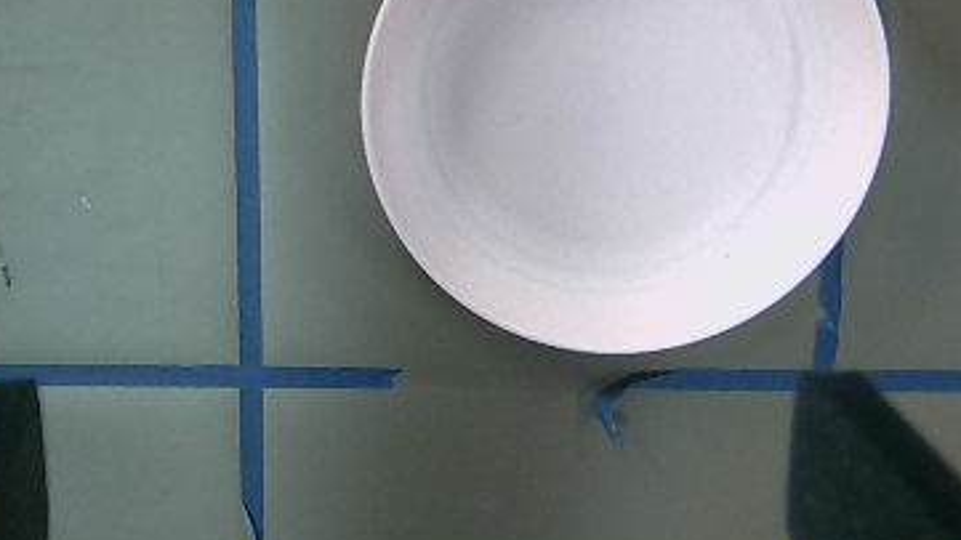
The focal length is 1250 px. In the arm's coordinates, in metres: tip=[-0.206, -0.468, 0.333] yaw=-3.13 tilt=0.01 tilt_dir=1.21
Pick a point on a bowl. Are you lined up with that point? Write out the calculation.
Bowl: pixel (626, 67)
Where the gripper would land: (377, 31)
Error right in the image ≈ 0.097 m
Error up in the image ≈ -0.019 m
Image right, in the arm's axes = (cos(yaw), sin(yaw)) = (cos(-3.13), sin(-3.13)) = (-1.000, -0.012)
Image up, in the arm's axes = (-sin(yaw), cos(yaw)) = (0.012, -1.000)
Move = error right × image right + error up × image up = 0.097 × (-1.000, -0.012) + (-0.019) × (0.012, -1.000) = (-0.097, 0.018) m
New position = tip + move = (-0.206, -0.468) + (-0.097, 0.018) = (-0.303, -0.450) m
Length of the move = √((-0.097)² + 0.018²) = 0.099 m
Lined up (within 0.02 m)? 0.099 ≥ 0.02, so no
